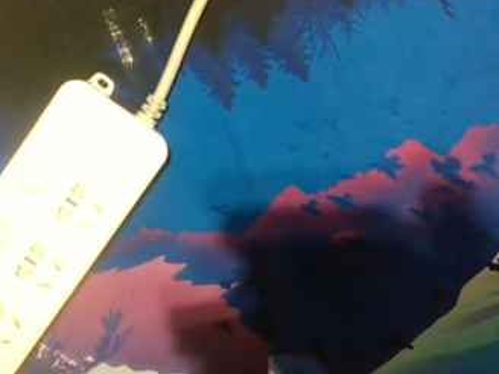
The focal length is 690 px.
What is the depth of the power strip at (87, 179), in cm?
39.9
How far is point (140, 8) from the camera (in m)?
0.404
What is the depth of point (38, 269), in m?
0.410
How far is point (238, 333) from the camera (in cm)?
43.5
